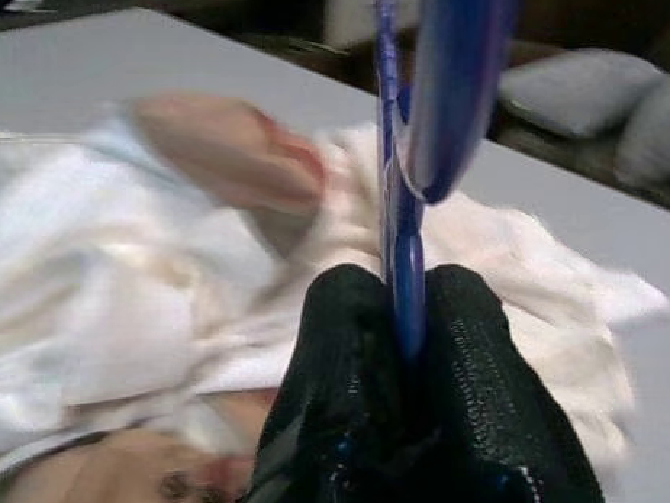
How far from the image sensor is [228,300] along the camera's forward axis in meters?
0.240

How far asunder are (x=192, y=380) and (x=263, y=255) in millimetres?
62

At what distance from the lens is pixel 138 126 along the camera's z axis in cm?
30.5

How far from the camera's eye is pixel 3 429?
22.4 cm

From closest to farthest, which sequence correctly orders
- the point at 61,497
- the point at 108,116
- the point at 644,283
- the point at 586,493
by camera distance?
the point at 586,493 < the point at 61,497 < the point at 108,116 < the point at 644,283

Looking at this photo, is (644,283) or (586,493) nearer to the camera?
(586,493)

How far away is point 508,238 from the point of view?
0.442 m

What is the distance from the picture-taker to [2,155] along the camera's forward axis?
0.285m

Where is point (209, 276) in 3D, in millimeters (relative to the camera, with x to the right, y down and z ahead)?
(-52, 10, 246)

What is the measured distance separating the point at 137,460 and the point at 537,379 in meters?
0.182

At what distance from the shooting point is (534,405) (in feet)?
0.210

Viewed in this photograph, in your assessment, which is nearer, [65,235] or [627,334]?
[65,235]

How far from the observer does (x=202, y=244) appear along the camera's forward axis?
0.836 ft

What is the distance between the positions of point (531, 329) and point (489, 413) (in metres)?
0.334

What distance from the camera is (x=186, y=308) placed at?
23.5 cm

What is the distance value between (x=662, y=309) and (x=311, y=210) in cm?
28.2

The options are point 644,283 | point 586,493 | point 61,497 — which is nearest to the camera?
point 586,493

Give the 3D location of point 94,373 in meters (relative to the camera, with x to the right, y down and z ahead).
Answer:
(-0.089, 0.045, 0.221)

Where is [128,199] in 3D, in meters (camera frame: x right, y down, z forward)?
(-0.092, -0.023, 0.267)

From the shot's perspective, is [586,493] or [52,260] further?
[52,260]

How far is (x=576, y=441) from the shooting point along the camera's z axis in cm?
6.5

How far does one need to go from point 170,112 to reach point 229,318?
0.422ft
